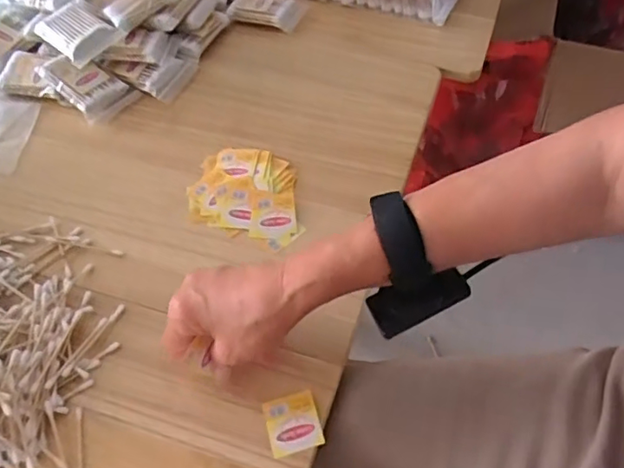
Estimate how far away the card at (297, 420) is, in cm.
42.9
